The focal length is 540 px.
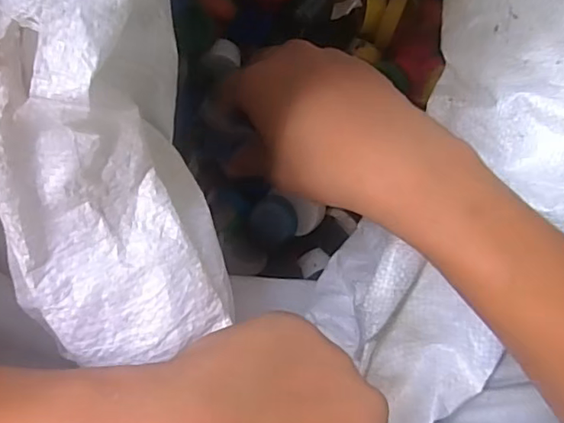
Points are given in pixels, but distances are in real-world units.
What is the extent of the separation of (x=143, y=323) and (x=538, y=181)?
0.646 ft

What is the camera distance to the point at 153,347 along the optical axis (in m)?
0.19

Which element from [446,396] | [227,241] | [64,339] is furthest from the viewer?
[227,241]

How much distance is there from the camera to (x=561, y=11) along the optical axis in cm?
27.3

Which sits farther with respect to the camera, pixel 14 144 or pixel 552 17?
pixel 552 17

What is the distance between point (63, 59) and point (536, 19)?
0.25m

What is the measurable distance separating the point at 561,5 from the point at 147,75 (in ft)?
0.69

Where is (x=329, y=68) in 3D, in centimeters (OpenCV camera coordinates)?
(2.2, -6.8, 25.3)

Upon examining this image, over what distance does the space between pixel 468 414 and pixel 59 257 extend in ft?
0.71

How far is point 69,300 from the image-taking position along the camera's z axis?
0.18 metres

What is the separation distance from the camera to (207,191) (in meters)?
0.34

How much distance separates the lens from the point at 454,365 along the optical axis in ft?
0.91

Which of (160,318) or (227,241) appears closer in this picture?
(160,318)

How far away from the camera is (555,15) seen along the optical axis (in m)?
0.28

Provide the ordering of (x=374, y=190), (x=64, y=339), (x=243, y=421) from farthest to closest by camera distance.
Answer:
(x=374, y=190)
(x=64, y=339)
(x=243, y=421)

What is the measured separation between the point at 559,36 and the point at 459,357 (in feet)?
0.56

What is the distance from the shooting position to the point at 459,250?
222 mm

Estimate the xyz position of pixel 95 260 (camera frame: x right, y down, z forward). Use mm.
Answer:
(-64, 16, 181)

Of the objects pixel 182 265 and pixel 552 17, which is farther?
pixel 552 17

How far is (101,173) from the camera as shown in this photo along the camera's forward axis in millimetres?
175

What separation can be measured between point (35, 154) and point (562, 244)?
0.670ft

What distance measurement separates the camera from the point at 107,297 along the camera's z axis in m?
0.18

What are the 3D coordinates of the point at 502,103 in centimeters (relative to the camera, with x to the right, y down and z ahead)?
(11.0, -5.5, 27.4)
